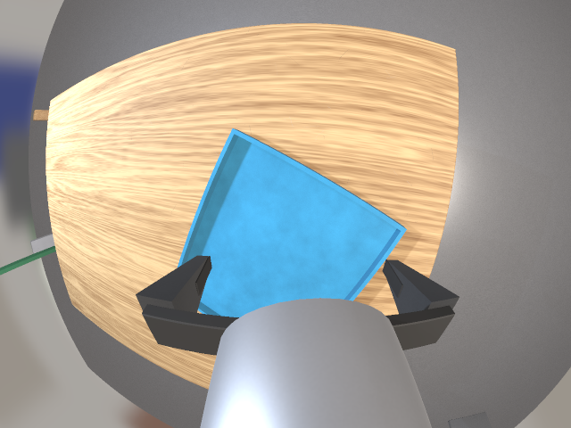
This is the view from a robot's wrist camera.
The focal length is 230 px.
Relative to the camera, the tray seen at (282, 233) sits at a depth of 30 cm.
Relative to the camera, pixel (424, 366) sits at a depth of 116 cm.
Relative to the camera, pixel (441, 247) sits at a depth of 99 cm.
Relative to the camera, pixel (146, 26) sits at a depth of 105 cm.
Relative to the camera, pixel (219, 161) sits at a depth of 28 cm.
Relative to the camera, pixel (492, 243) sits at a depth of 91 cm.
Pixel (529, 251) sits 83 cm from the camera.
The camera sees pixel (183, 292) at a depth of 8 cm.
